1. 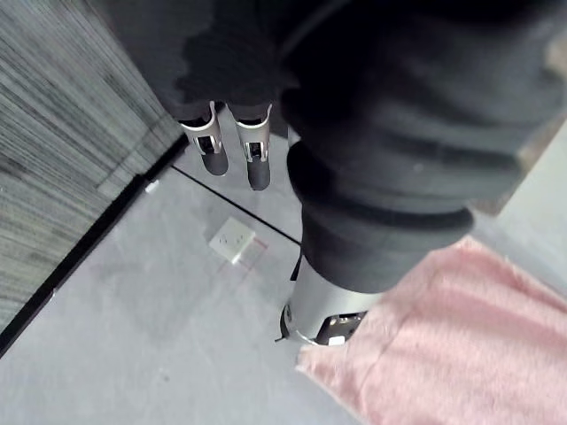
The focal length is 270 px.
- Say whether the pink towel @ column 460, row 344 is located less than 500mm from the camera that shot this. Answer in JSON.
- {"value": true}
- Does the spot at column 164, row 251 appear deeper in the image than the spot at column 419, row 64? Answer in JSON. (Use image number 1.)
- {"value": true}
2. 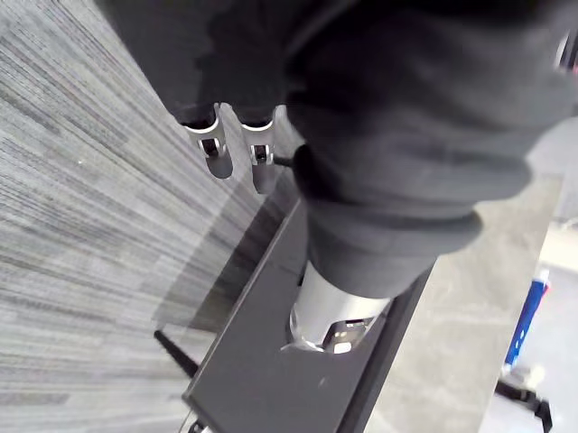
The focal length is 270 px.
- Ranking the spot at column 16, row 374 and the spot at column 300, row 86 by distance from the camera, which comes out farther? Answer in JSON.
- {"value": "spot at column 16, row 374"}
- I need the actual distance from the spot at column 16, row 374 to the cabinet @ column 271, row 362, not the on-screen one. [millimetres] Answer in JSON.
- {"value_mm": 564}
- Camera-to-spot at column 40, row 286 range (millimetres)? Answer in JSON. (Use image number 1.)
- {"value_mm": 678}
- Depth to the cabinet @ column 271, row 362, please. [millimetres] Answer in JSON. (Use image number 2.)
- {"value_mm": 607}
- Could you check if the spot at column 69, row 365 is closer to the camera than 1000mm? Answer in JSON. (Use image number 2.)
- {"value": true}
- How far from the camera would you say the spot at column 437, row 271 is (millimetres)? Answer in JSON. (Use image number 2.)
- {"value_mm": 539}
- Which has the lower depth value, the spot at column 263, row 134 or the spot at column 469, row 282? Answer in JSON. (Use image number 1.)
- {"value": "spot at column 263, row 134"}
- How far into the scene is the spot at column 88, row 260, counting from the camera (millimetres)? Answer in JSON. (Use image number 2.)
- {"value_mm": 647}
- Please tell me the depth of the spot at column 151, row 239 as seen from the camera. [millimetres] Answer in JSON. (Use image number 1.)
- {"value_mm": 656}
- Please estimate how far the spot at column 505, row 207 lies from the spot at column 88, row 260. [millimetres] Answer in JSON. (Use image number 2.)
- {"value_mm": 915}
